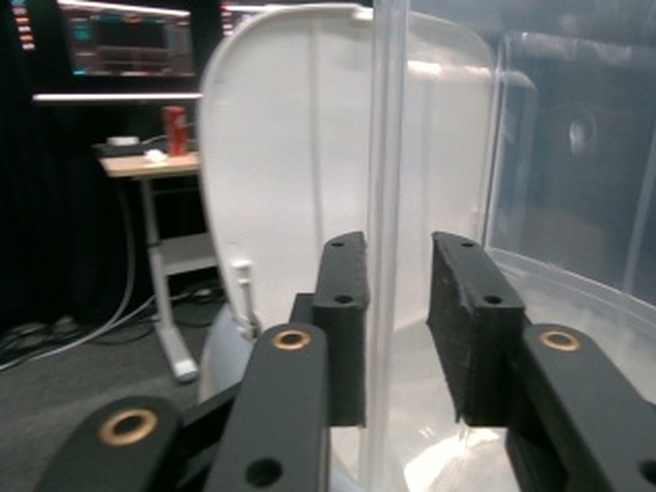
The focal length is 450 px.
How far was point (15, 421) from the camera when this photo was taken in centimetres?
137.1

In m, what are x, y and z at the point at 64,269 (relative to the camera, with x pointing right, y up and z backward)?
(-1.020, -0.092, -1.777)

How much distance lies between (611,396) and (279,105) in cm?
15.3

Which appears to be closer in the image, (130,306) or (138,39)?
(138,39)

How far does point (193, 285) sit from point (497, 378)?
2.134 meters

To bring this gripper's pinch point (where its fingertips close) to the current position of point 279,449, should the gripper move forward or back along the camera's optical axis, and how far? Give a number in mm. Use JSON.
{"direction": "back", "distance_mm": 63}

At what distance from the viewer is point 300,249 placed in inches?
7.70

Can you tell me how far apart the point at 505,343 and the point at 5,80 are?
1.944 meters

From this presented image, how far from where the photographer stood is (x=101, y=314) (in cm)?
186.7

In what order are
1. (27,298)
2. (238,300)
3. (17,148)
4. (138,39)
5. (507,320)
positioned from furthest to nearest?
(27,298) > (17,148) > (138,39) > (238,300) > (507,320)

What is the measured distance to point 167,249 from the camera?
1735mm

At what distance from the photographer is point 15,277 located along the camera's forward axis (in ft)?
5.725

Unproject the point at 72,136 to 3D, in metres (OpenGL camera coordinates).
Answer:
(-0.929, 0.401, -1.666)

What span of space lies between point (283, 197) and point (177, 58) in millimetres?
1596

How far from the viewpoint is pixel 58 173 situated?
1682 millimetres

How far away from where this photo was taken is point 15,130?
5.256 feet

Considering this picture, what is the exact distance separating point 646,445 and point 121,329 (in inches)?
79.38

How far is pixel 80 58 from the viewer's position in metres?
1.431

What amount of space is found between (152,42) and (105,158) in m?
0.471

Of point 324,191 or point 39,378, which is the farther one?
point 39,378

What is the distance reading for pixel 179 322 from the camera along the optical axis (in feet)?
6.171

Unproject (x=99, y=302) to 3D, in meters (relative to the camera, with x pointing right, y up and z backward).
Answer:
(-0.925, -0.229, -1.851)

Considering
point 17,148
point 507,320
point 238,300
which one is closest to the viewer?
point 507,320

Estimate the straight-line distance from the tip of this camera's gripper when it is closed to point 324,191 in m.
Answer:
0.092

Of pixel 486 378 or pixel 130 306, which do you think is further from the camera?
pixel 130 306

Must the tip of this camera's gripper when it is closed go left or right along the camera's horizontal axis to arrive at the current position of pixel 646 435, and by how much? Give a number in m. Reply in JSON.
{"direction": "right", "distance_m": 0.018}

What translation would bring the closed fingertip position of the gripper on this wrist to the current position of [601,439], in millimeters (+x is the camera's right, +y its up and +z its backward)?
(13, -15, 64)
